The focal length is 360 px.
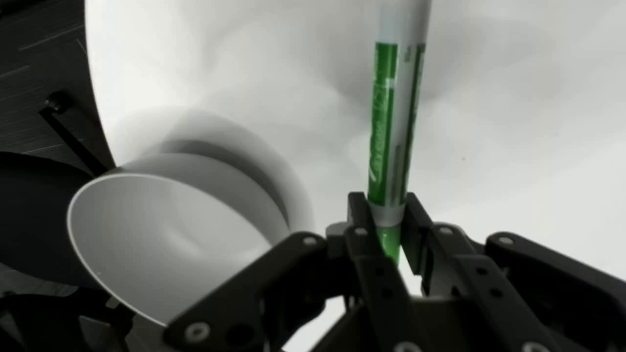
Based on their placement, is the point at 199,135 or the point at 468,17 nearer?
the point at 468,17

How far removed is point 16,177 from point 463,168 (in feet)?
3.188

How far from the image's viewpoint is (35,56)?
1206 mm

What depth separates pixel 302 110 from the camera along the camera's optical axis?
0.254 metres

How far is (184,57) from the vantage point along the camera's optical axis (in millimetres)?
252

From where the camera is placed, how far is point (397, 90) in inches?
5.07

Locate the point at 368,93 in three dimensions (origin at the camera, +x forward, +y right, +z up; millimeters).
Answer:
(235, 35, 55)

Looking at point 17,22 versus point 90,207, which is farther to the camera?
point 17,22

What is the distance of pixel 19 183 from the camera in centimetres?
82.2

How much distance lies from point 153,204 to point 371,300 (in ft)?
0.909

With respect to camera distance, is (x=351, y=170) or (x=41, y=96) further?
(x=41, y=96)

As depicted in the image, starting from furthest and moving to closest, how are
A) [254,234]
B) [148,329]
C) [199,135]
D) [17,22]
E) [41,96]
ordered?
1. [148,329]
2. [41,96]
3. [17,22]
4. [254,234]
5. [199,135]

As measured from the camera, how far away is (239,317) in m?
0.087

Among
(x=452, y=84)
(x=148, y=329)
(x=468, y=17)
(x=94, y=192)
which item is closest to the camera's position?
(x=468, y=17)

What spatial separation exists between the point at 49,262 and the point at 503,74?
3.840 ft

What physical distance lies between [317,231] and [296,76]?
0.140 meters

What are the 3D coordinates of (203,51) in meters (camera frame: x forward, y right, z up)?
(0.245, -0.076, 0.086)

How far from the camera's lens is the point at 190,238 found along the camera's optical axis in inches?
13.46

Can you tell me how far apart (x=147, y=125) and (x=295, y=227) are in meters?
0.150

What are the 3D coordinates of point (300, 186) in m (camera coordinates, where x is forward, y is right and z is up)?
(0.294, -0.012, -0.007)

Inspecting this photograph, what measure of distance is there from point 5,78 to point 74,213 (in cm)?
144.8

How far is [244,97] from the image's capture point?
25.9cm

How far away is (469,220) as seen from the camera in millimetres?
279
